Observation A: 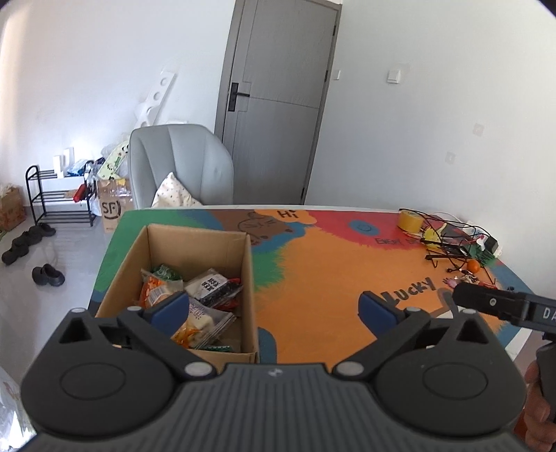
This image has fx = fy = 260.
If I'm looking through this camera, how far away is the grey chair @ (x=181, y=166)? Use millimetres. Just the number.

976

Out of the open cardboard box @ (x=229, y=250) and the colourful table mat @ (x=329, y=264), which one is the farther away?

colourful table mat

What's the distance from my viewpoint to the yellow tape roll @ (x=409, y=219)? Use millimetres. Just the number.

726

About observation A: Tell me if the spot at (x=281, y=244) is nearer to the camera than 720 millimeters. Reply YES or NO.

YES

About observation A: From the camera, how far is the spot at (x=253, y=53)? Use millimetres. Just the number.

1627

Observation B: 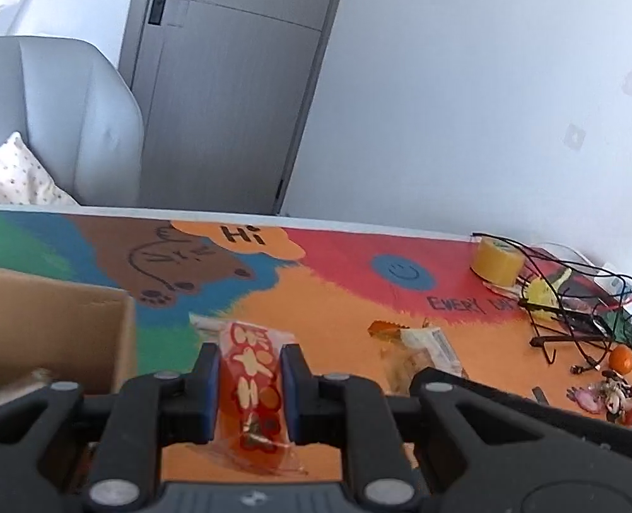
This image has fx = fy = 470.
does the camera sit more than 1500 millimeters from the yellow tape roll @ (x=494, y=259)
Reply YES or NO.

NO

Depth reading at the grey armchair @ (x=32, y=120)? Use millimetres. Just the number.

767

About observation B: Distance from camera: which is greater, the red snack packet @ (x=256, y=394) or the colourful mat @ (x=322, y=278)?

colourful mat

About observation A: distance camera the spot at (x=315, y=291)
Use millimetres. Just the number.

438

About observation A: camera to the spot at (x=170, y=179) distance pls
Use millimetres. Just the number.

894

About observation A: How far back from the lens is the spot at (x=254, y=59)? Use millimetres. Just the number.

1658

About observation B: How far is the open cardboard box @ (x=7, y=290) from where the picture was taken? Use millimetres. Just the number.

219

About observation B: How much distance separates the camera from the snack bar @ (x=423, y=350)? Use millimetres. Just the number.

218

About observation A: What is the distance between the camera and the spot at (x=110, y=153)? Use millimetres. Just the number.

1405

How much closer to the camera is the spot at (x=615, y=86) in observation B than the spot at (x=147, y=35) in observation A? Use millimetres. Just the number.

464

